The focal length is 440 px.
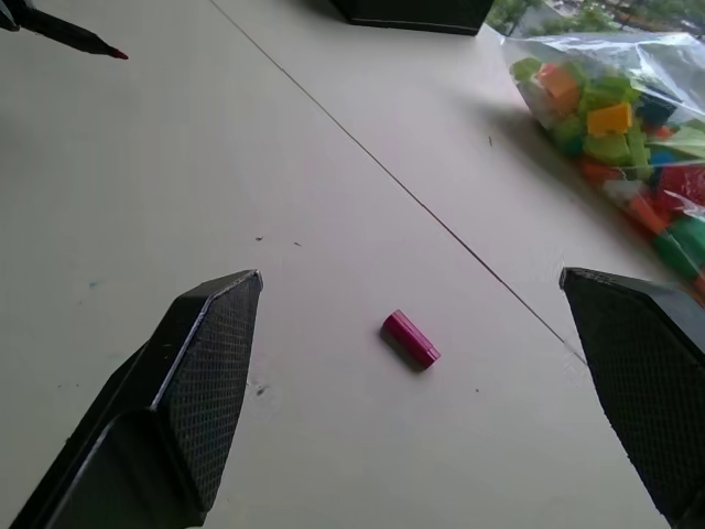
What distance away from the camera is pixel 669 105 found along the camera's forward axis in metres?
0.34

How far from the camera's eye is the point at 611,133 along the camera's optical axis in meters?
0.35

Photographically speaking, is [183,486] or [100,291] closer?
[183,486]

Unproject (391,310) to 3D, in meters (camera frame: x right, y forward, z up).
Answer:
(0.025, 0.237, -0.025)

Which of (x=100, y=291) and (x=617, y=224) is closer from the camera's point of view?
(x=100, y=291)

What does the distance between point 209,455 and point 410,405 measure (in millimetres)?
146

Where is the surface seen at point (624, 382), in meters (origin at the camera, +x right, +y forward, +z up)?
(0.051, 0.079, -0.022)

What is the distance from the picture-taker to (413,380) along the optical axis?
0.21m

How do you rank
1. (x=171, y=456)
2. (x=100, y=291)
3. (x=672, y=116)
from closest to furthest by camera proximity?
(x=171, y=456)
(x=100, y=291)
(x=672, y=116)

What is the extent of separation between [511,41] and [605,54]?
0.09 m

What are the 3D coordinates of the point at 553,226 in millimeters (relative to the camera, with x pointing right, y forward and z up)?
(162, 338, 29)

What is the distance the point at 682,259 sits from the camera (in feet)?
1.06

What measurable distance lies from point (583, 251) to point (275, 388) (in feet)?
0.85

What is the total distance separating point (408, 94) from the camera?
1.359ft

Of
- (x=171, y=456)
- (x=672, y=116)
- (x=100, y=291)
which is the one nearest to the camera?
(x=171, y=456)

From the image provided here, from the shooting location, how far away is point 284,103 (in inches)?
13.64

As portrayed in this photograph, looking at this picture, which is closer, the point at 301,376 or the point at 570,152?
the point at 301,376

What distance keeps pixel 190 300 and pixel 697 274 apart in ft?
1.22

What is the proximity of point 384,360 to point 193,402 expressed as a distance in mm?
157

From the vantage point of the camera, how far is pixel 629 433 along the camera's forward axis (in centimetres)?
7.7

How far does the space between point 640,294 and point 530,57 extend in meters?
0.39

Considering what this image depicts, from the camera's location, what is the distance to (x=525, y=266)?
296 mm

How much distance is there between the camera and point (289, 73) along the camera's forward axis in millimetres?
376
